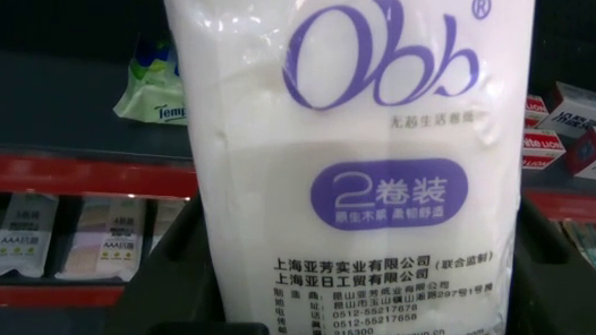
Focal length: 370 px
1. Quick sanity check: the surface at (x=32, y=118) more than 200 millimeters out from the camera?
yes
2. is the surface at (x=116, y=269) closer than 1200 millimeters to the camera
yes
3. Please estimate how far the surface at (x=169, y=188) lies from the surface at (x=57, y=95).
158 millimeters
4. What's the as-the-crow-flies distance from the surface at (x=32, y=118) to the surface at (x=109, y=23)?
165 millimeters
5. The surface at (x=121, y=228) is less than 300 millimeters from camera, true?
no
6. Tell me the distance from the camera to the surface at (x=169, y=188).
406 millimeters
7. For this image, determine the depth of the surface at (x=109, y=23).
483 millimeters
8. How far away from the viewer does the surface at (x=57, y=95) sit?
414 millimeters
